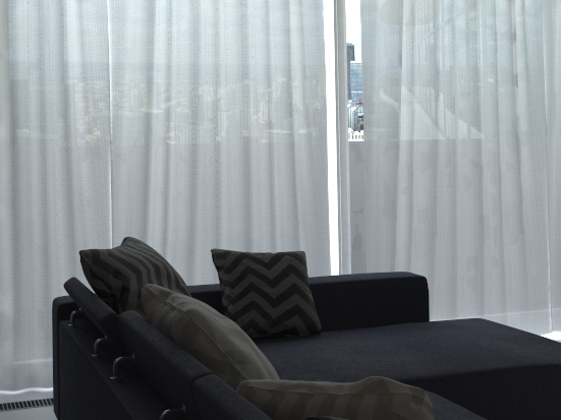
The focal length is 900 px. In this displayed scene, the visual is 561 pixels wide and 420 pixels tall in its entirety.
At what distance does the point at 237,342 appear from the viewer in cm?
231

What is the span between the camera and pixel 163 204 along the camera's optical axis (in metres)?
4.27

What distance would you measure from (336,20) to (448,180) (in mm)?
1029

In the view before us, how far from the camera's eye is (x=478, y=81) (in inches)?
188

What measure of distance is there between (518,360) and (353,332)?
27.9 inches

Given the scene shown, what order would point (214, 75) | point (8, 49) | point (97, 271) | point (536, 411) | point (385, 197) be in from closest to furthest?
point (97, 271) → point (536, 411) → point (8, 49) → point (214, 75) → point (385, 197)

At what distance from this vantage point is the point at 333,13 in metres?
4.63

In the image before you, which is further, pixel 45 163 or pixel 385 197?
pixel 385 197

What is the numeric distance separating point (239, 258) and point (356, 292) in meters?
0.57

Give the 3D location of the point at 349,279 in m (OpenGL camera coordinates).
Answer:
(0.30, -0.30, -3.97)

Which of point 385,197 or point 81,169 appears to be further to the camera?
point 385,197

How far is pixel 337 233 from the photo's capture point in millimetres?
4719

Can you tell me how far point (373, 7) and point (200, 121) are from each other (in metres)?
1.09

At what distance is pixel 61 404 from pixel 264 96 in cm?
180

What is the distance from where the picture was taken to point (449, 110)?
4.76 m

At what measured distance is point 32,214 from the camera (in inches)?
161

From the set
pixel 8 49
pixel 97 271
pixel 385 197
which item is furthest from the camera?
pixel 385 197

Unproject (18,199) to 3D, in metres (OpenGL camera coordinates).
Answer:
(-1.17, 0.05, -4.00)

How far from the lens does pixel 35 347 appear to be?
4.13 meters

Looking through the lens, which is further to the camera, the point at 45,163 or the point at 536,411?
the point at 45,163

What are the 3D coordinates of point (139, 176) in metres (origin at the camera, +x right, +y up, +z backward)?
(-0.66, 0.16, -4.21)

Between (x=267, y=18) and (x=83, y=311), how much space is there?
191 cm

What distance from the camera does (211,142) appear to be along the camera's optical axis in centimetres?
435
